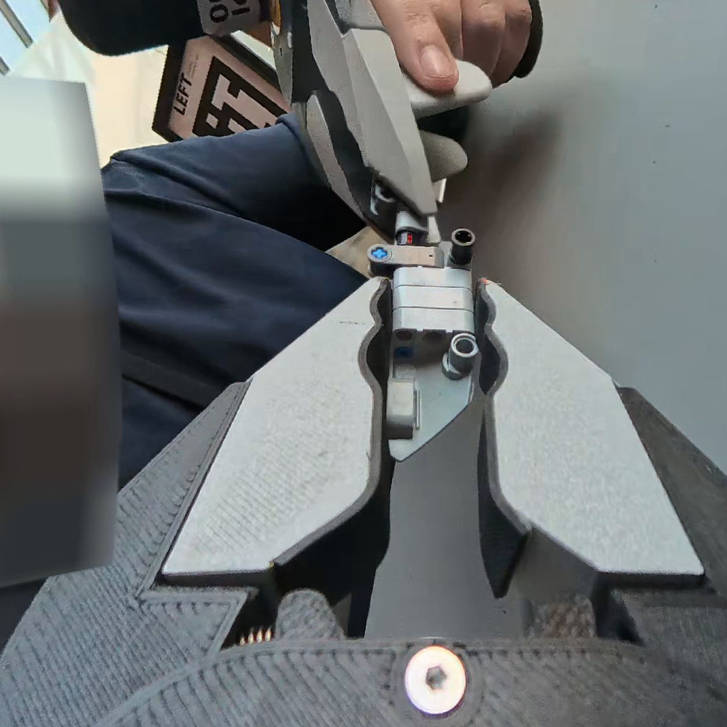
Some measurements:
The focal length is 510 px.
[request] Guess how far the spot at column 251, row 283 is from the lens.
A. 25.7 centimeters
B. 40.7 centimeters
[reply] B
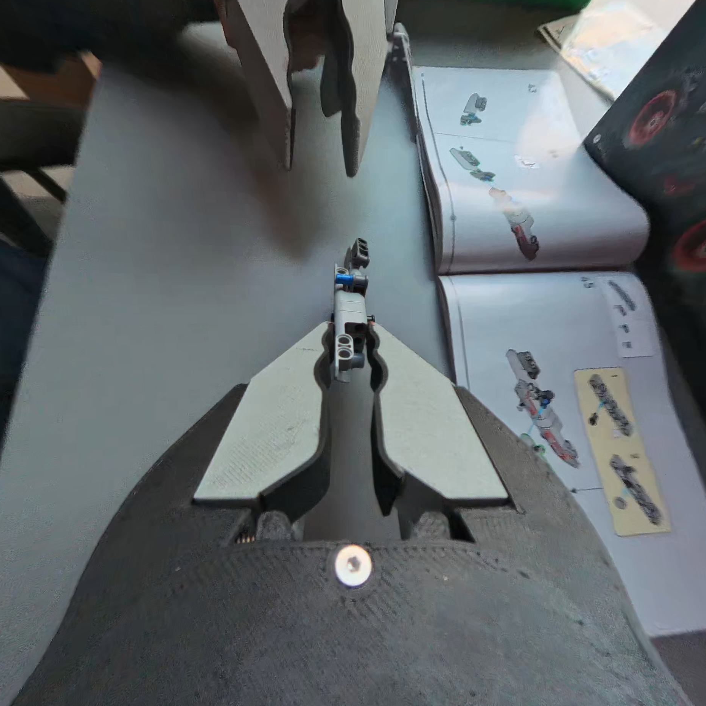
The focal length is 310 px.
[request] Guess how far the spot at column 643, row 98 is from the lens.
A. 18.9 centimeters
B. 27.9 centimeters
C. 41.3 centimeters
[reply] A
